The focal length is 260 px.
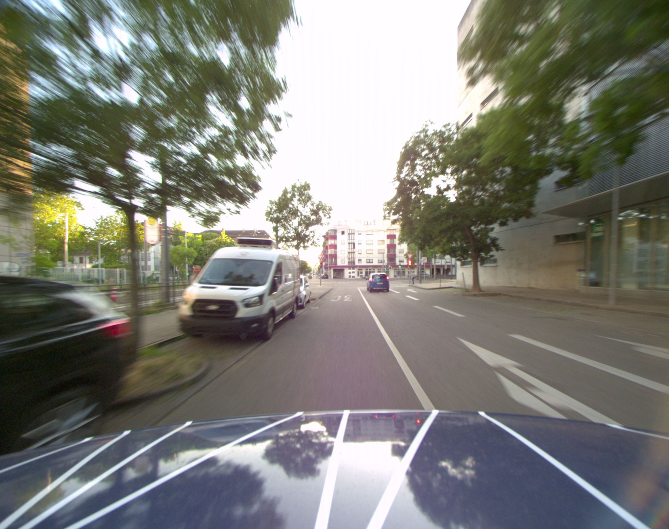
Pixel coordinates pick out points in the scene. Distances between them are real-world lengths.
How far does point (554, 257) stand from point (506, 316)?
9377 mm

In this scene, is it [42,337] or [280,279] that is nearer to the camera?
[42,337]

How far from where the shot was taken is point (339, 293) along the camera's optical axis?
75.6 feet

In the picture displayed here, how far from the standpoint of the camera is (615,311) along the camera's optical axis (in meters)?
8.35

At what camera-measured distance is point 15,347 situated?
201 cm

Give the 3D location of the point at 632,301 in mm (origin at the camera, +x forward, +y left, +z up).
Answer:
(10103, -12215, -1506)

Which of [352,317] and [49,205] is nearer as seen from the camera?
[49,205]

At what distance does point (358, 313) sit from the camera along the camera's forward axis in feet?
36.8

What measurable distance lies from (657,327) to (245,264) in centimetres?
1114

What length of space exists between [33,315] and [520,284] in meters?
21.4

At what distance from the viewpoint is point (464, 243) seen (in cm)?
1841

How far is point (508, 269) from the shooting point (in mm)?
18412

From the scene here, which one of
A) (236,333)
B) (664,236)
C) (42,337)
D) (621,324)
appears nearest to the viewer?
(42,337)

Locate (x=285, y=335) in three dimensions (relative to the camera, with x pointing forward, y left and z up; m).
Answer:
(7.47, 1.38, -2.04)

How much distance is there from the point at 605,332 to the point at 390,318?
233 inches

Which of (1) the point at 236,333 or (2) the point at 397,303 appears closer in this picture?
(1) the point at 236,333

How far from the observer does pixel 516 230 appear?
17.8 meters

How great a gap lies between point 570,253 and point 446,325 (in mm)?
12000

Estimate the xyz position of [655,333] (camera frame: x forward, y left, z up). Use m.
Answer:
(6.03, -7.96, -1.70)

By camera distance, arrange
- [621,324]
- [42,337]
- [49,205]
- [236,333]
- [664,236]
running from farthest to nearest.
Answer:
[664,236] → [621,324] → [236,333] → [49,205] → [42,337]

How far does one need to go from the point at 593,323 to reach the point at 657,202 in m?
6.58

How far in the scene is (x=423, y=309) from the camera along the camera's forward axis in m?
11.6

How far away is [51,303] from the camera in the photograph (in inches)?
96.1
